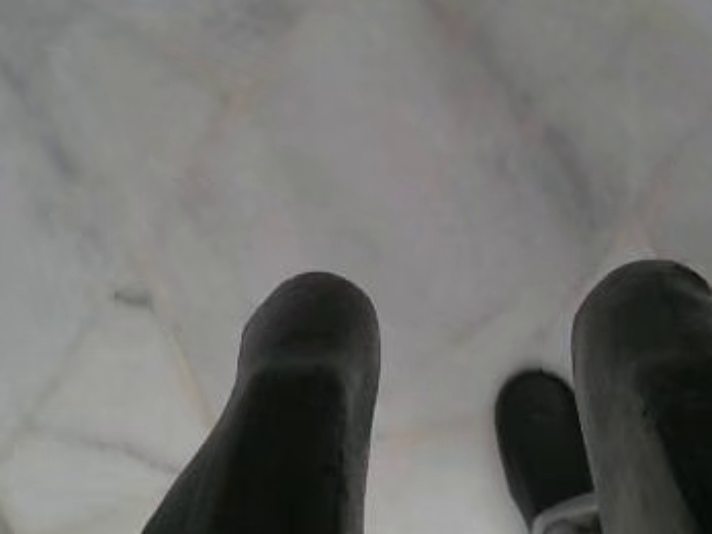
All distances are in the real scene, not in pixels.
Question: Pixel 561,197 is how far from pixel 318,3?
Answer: 9.3 in

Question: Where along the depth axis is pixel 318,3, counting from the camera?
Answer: 24.8 in

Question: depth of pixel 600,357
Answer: 3.5 in

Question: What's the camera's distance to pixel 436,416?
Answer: 24.5 in

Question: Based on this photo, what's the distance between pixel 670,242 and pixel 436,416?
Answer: 8.6 in

